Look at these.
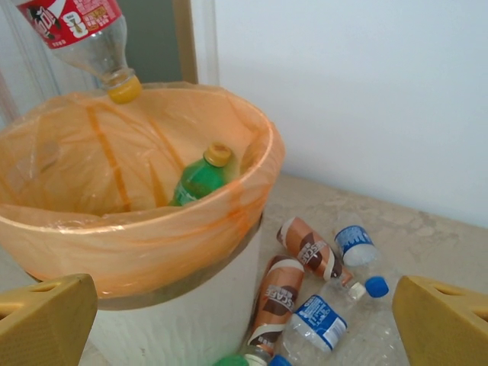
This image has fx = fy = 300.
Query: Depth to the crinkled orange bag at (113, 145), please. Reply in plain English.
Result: From the look of it, the crinkled orange bag at (113, 145) is 40.2 centimeters from the camera.
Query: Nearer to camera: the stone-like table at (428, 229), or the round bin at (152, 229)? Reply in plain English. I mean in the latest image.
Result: Comparing the stone-like table at (428, 229) with the round bin at (152, 229), the nearer to the camera is the round bin.
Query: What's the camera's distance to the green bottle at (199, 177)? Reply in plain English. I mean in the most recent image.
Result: Seen from the camera, the green bottle at (199, 177) lies at a depth of 39.1 centimeters.
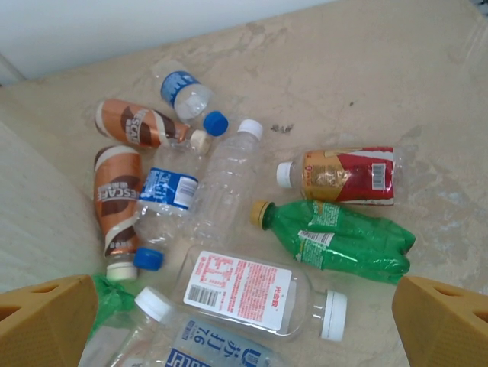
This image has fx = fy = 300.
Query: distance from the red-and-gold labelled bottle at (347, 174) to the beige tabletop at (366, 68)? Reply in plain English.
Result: distance from the red-and-gold labelled bottle at (347, 174) to the beige tabletop at (366, 68) is roughly 22.5 centimeters
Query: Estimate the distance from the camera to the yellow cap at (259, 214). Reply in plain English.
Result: From the lens, the yellow cap at (259, 214) is about 32.3 centimeters away.
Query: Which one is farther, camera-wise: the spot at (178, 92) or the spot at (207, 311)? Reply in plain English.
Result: Of the spot at (178, 92) and the spot at (207, 311), the one with the larger depth is the spot at (178, 92).
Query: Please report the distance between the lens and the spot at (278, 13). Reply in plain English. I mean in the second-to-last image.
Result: The image puts the spot at (278, 13) at a depth of 58.8 centimeters.
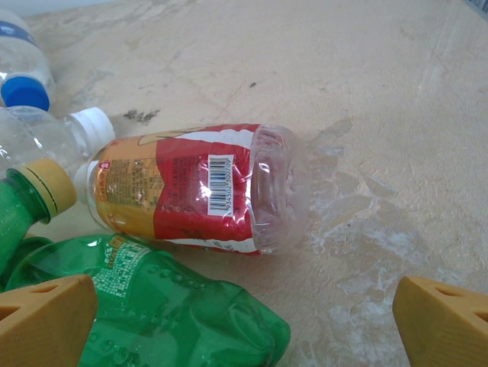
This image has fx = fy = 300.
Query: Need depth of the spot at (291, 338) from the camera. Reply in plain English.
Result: The distance between the lens and the spot at (291, 338) is 13.9 centimeters.
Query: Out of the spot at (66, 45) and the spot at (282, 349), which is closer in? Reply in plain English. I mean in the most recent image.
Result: Weighing the spot at (66, 45) against the spot at (282, 349) for camera distance, the nearer is the spot at (282, 349).
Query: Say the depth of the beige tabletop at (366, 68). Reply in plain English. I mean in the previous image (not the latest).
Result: The camera is separated from the beige tabletop at (366, 68) by 43.5 centimeters.
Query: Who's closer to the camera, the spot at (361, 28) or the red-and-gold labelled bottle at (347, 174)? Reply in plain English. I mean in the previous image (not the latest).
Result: Measured from the camera, the closer of the spot at (361, 28) and the red-and-gold labelled bottle at (347, 174) is the red-and-gold labelled bottle at (347, 174).
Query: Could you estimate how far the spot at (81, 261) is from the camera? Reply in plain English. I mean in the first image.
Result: From where the picture was taken, the spot at (81, 261) is about 20.1 centimeters away.
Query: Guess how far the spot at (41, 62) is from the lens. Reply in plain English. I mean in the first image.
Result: Looking through the camera, the spot at (41, 62) is about 65.5 centimeters away.
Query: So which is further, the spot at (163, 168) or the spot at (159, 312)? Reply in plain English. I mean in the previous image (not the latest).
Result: Checking the spot at (163, 168) against the spot at (159, 312), the farther from the camera turns out to be the spot at (163, 168).
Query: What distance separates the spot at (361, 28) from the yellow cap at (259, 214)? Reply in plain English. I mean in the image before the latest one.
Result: The segment joining the spot at (361, 28) and the yellow cap at (259, 214) has a length of 36.7 centimeters.
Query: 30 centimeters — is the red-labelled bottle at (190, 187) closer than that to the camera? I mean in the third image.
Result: Yes
